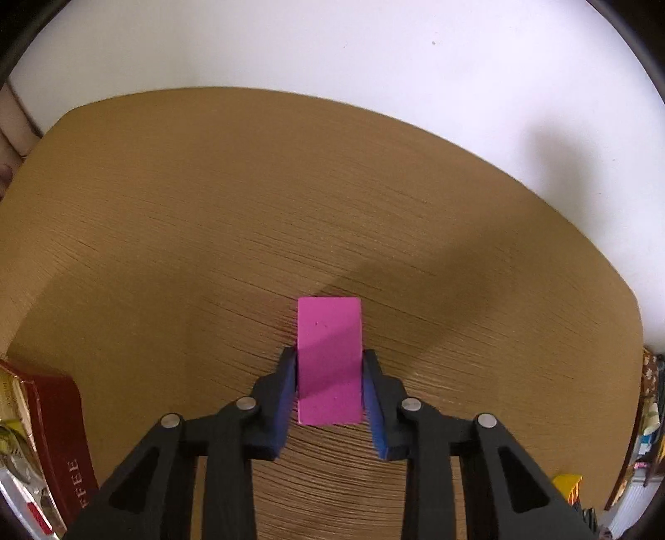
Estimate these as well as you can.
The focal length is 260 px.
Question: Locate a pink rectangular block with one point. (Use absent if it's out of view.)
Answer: (329, 362)

